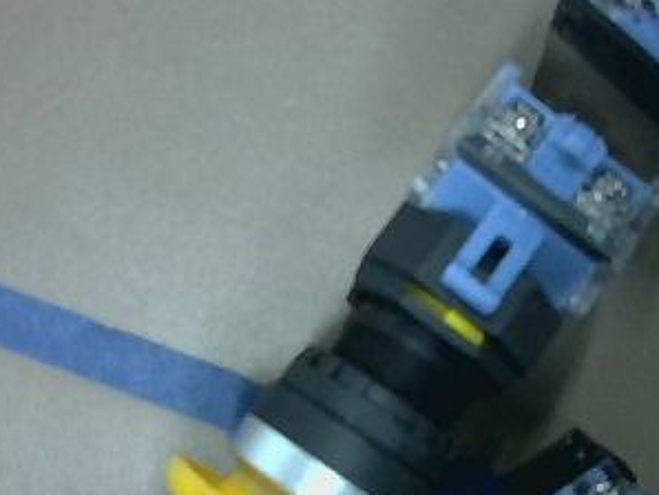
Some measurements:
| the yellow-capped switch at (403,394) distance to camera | 13.8 centimeters. |
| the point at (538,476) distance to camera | 15.0 centimeters. |
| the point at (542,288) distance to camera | 13.9 centimeters. |
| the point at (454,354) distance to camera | 13.8 centimeters. |
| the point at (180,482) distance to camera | 13.8 centimeters. |
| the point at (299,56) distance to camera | 17.6 centimeters. |
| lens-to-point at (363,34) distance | 17.4 centimeters. |
